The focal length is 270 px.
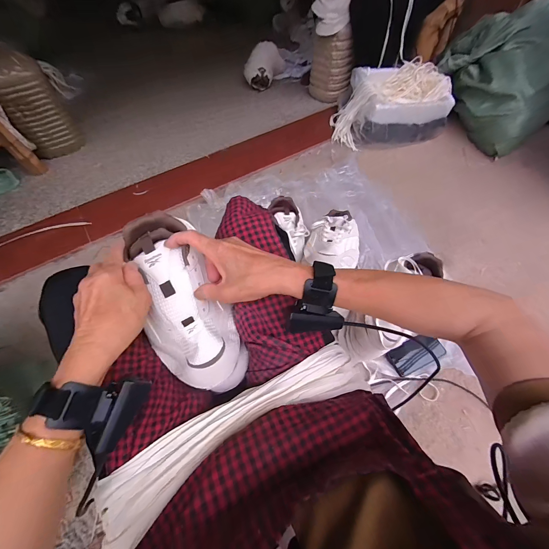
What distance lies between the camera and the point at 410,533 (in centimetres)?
16.7

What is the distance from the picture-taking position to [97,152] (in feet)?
3.729

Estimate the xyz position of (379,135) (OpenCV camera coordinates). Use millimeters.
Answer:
(406, -538, 1059)

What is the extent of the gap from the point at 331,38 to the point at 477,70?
57.9 cm

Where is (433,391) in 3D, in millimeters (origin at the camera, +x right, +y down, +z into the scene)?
(415, 306, 712)

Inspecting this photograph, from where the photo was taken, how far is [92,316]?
0.275m

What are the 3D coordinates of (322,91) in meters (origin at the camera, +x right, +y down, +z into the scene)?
(0.221, -0.850, 1.269)

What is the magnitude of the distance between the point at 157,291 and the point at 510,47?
147.1 cm

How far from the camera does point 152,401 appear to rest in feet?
1.118

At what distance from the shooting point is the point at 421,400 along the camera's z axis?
0.710 metres

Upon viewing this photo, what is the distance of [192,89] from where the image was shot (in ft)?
4.901

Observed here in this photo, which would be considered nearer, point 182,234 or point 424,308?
point 424,308

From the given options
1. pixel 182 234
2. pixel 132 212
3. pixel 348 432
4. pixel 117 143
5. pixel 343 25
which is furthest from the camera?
pixel 117 143

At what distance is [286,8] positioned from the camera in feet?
5.642

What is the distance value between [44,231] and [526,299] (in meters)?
1.544

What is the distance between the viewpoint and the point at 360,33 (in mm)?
1086

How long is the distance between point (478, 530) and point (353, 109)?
1254mm

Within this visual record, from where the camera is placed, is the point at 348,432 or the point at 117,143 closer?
the point at 348,432

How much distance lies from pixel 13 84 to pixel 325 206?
114.3 cm

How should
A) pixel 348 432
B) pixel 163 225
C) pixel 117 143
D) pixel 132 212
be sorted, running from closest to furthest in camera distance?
1. pixel 348 432
2. pixel 163 225
3. pixel 132 212
4. pixel 117 143

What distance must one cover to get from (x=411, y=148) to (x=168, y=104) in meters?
1.194

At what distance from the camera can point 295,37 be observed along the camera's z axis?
5.559 feet
